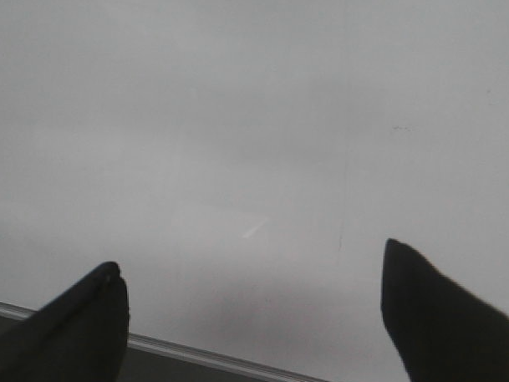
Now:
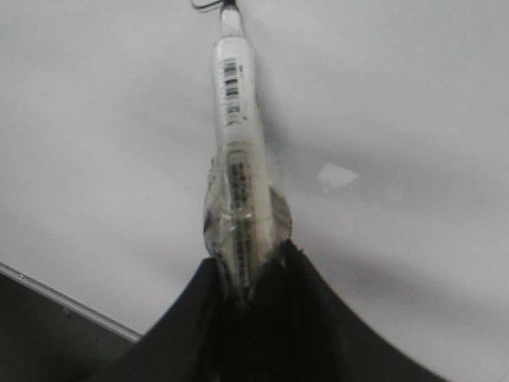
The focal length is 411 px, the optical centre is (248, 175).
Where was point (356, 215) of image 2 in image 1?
[226, 141]
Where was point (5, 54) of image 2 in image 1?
out of view
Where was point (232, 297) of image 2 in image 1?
on the gripper
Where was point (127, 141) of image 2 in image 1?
[67, 122]
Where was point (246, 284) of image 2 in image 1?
moved
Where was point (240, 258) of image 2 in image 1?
moved
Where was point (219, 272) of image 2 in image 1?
on the gripper
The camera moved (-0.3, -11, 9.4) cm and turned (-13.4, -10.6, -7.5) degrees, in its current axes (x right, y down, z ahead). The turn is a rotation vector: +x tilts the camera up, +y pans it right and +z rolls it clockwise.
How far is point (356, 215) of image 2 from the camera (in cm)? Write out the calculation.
In image 1: (226, 141)
Lens distortion: small
With the camera's turn undone = (226, 141) rotated by (13.4, 10.6, 7.5) degrees = (315, 42)
Disparity in y = 42 - 215 = -173 px
Pixels from centre = 42 - 175 = -133 px
Depth = (focal length · move down - pixels from centre · move ahead) / disparity = (411 · (-11) - (-133) · 9.4) / (-173) = (-4521 - (-1250.2)) / (-173) = -3270.8 / (-173) = 18.9 cm
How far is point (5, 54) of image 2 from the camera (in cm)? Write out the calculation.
In image 1: out of view, so can't triangulate
Depth ≈ 22.3 cm
